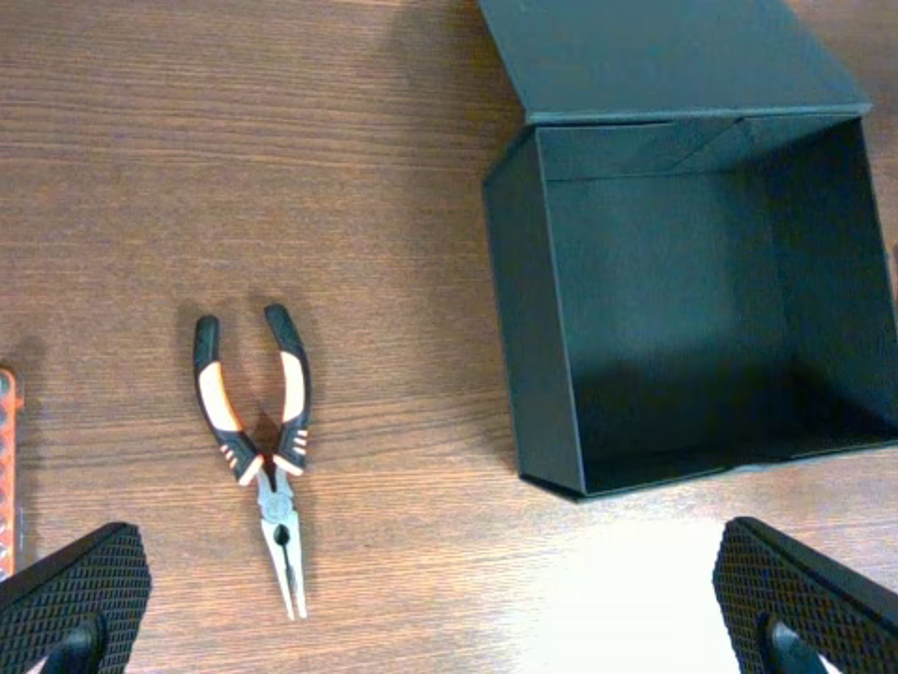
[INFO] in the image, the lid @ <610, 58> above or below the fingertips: Above.
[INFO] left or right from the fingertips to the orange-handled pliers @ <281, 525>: Left.
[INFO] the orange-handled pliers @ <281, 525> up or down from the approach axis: Down.
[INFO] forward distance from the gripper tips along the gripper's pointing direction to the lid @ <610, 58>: 11.3 inches.
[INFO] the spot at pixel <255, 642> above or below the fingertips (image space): Below.
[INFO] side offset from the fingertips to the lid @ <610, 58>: 3.7 inches right.
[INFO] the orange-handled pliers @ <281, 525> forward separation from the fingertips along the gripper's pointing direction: 6.7 inches.
